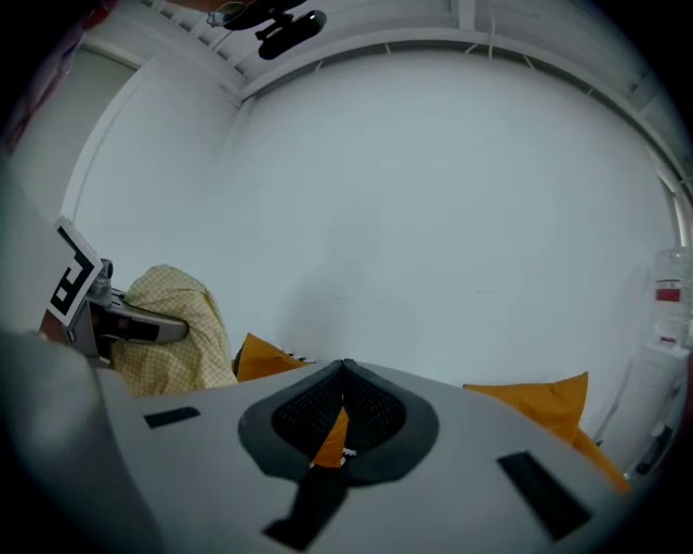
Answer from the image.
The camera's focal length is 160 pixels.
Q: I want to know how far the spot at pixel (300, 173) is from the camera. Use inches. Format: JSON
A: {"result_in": 27.8}
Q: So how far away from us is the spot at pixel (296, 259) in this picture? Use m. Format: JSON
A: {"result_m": 0.693}
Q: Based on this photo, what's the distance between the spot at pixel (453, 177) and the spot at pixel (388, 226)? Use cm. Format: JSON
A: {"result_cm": 31.5}
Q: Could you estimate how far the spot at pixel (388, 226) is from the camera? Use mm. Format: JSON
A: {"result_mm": 566}
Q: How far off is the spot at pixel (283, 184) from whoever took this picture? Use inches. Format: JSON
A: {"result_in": 29.1}
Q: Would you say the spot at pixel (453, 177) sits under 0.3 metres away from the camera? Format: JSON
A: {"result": false}
